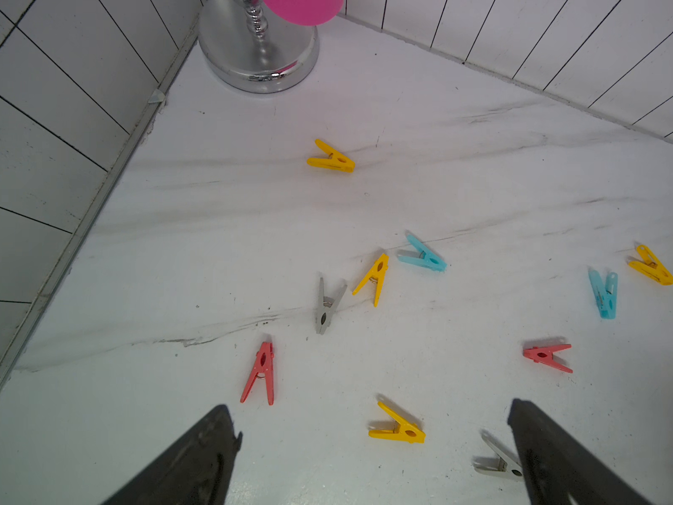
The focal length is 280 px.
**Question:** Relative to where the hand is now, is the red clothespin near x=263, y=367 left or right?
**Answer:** left

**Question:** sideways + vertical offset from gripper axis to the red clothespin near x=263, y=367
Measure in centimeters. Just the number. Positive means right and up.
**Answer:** [-9.9, -13.4]

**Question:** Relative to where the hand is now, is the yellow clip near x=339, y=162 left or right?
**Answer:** left

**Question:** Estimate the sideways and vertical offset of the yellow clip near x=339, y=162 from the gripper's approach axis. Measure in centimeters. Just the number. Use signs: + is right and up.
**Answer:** [-2.8, 2.5]

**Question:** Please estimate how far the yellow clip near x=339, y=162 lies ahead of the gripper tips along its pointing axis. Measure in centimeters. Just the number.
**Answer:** 28.9

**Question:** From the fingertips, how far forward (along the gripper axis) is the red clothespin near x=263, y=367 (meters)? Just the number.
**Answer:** 0.140

